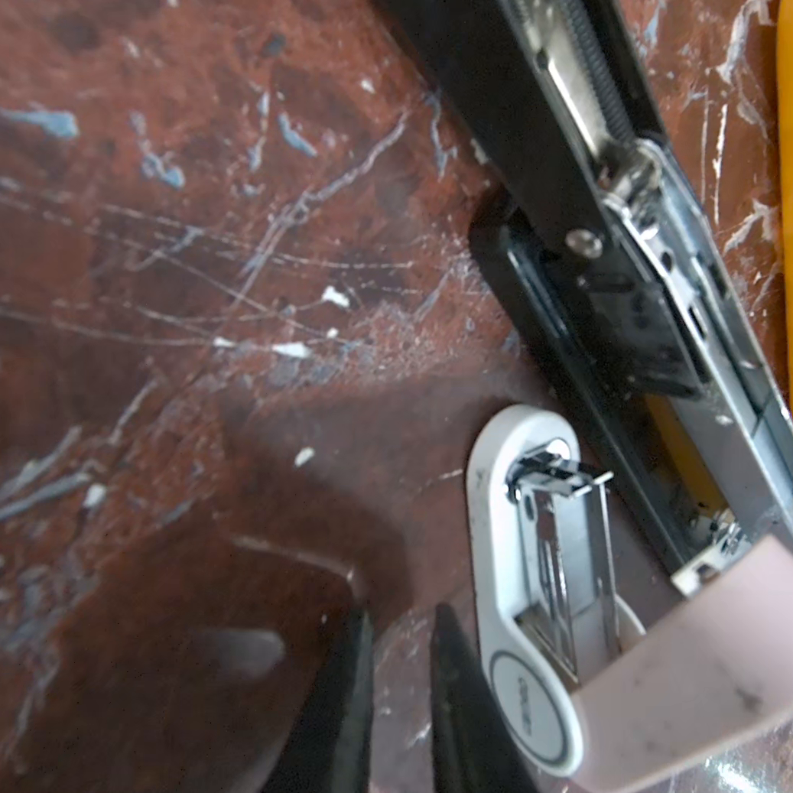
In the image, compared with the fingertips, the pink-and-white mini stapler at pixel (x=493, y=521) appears higher.
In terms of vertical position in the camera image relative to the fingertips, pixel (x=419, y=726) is further down.
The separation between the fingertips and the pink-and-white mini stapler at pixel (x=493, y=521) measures 3 cm.
